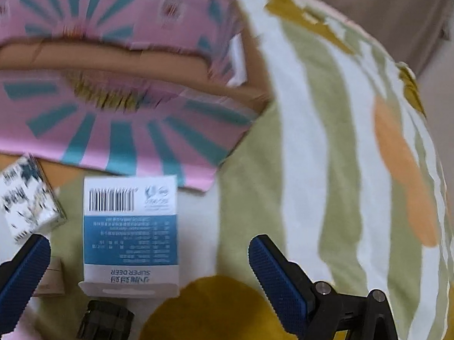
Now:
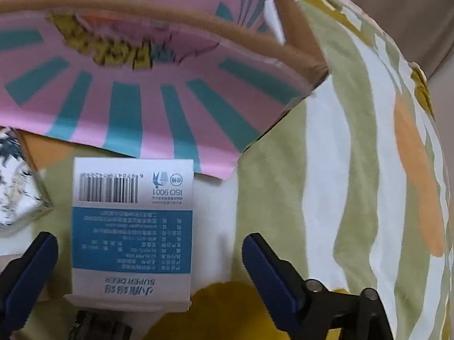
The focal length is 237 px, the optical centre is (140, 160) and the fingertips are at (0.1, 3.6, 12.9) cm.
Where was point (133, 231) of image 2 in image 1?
[131, 232]
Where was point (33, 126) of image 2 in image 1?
[48, 154]
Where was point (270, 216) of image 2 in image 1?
[251, 220]
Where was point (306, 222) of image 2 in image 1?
[286, 224]
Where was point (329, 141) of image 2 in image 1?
[306, 150]
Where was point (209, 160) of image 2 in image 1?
[191, 175]
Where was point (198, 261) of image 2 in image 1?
[187, 257]
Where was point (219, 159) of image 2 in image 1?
[199, 174]
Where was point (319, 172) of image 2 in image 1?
[298, 179]
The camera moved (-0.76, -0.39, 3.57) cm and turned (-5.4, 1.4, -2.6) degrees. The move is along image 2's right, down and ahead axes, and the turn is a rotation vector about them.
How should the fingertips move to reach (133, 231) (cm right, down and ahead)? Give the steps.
In image 1: (131, 232)
Lens distortion: small
Corrected for the turn = (131, 232) rotated by (5.4, -1.4, 2.6) degrees = (123, 208)
Shift in y = 208 − 231 = -23 px
Pixels from centre = 208 − 160 = 48 px
Depth = (focal length × move down − pixels from centre × move ahead) / shift = (237 × (-0.39) − 48 × 3.57) / (-23) = (-92.43 − 171.36) / (-23) = -263.79 / (-23) = 11.5 cm
Right of the camera = (x − centre x) × depth / focal length = (133 − 140) × 11.5 / 237 = -0.3 cm
Down from the camera = (y − centre y) × depth / focal length = (231 − 160) × 11.5 / 237 = 3.4 cm
From the fingertips = (right, down, depth) − fingertips = (-0.3, 3.4, 11.5) − (0.1, 3.6, 12.9) = (-0.4, -0.2, -1.4) cm
Is that point where the fingertips would close? yes
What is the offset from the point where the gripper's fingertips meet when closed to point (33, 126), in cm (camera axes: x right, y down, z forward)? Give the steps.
In image 1: (48, 154)
Lens distortion: too large to triangulate
Depth by eye ≈ 14.7 cm
Right of the camera ≈ -7.2 cm
Down from the camera ≈ -2.3 cm
From the fingertips = (right, down, depth) − fingertips = (-7.2, -2.3, 14.7) − (0.1, 3.6, 12.9) = (-7.3, -5.9, 1.8) cm
Is that point where the fingertips would close? no
